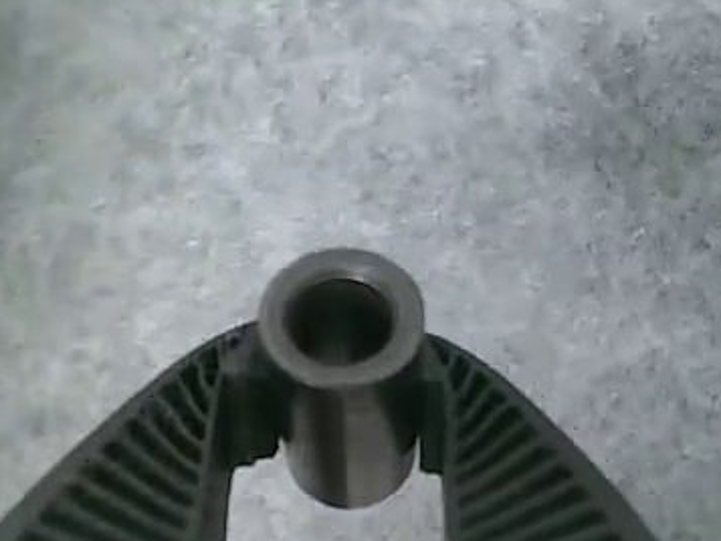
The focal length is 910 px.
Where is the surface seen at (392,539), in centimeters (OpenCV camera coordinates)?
(0.8, 6.5, 22.4)

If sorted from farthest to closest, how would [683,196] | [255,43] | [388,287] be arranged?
[255,43] → [683,196] → [388,287]

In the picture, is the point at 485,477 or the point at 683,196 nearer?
the point at 485,477

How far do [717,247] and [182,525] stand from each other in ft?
0.518

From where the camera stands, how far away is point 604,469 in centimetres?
21.5

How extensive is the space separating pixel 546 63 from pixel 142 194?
109 mm

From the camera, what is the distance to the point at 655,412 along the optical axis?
213 mm

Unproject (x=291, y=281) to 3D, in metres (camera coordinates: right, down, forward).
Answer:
(-0.009, 0.001, 0.117)

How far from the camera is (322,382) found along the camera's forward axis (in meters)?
0.109

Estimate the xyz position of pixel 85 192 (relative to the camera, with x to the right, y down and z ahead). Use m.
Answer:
(-0.072, -0.021, 0.242)

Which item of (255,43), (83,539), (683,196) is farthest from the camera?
(255,43)

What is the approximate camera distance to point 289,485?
0.230 m

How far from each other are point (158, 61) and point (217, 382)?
14.6cm

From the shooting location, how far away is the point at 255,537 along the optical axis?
23.1cm

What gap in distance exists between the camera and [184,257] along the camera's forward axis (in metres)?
0.237

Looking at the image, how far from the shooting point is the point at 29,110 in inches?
9.69

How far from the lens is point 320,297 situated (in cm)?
12.0

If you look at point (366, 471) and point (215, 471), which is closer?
point (215, 471)

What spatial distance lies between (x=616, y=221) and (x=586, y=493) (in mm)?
130

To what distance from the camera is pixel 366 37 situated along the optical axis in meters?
0.229

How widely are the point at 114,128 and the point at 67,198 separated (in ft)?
0.073

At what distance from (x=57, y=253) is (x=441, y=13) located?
0.387 feet

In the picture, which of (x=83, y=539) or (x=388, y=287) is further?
(x=388, y=287)
